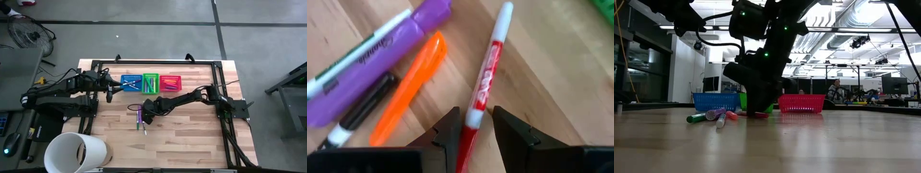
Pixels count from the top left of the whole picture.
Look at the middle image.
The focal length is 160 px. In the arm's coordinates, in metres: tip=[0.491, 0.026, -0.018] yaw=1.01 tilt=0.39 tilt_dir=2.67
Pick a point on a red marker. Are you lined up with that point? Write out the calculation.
Red marker: at (482, 91)
Going straight down, the gripper lands at: (478, 112)
Gap right in the picture ≈ 0.001 m
Gap up in the picture ≈ 0.015 m
Picture right, in the arm's axes = (cos(yaw), sin(yaw)) = (cos(1.01), sin(1.01)) = (0.532, 0.847)
Picture up, in the arm's axes = (-sin(yaw), cos(yaw)) = (-0.847, 0.532)
Move = gap right × picture right + gap up × picture up = 0.001 × (0.532, 0.847) + 0.015 × (-0.847, 0.532) = (-0.012, 0.009) m
New position = tip + move = (0.491, 0.026) + (-0.012, 0.009) = (0.479, 0.035) m
Length of the move = √((-0.012)² + 0.009²) = 0.015 m
Lined up (within 0.02 m)? 0.015 < 0.02, so yes
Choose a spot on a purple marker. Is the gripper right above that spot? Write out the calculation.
Purple marker: at (379, 57)
Going straight down, the gripper lands at: (478, 112)
Gap right in the picture ≈ -0.064 m
Gap up in the picture ≈ 0.036 m
Picture right, in the arm's axes = (cos(yaw), sin(yaw)) = (cos(1.01), sin(1.01)) = (0.532, 0.847)
Picture up, in the arm's axes = (-sin(yaw), cos(yaw)) = (-0.847, 0.532)
Move = gap right × picture right + gap up × picture up = -0.064 × (0.532, 0.847) + 0.036 × (-0.847, 0.532) = (-0.065, -0.035) m
New position = tip + move = (0.491, 0.026) + (-0.065, -0.035) = (0.426, -0.009) m
Length of the move = √((-0.065)² + (-0.035)²) = 0.074 m
Lined up (within 0.02 m)? 0.074 ≥ 0.02, so no
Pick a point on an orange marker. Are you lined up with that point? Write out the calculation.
Orange marker: at (410, 86)
Going straight down, the gripper lands at: (478, 112)
Gap right in the picture ≈ -0.044 m
Gap up in the picture ≈ 0.017 m
Picture right, in the arm's axes = (cos(yaw), sin(yaw)) = (cos(1.01), sin(1.01)) = (0.532, 0.847)
Picture up, in the arm's axes = (-sin(yaw), cos(yaw)) = (-0.847, 0.532)
Move = gap right × picture right + gap up × picture up = -0.044 × (0.532, 0.847) + 0.017 × (-0.847, 0.532) = (-0.038, -0.028) m
New position = tip + move = (0.491, 0.026) + (-0.038, -0.028) = (0.453, -0.002) m
Length of the move = √((-0.038)² + (-0.028)²) = 0.047 m
Lined up (within 0.02 m)? 0.047 ≥ 0.02, so no
